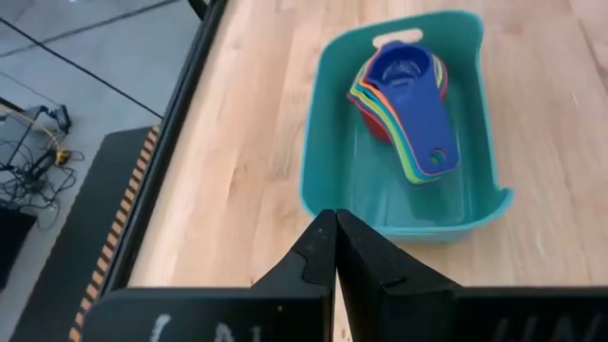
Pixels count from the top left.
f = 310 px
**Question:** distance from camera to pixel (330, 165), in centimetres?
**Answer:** ~29.5 cm

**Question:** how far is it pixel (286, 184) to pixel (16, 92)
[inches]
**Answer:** ~136.7 in

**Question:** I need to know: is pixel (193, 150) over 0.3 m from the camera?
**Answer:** yep

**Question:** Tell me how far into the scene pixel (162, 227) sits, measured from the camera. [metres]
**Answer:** ~0.381 m

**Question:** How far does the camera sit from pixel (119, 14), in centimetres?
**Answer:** ~280.3 cm

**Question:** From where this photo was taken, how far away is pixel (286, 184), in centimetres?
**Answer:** ~34.5 cm

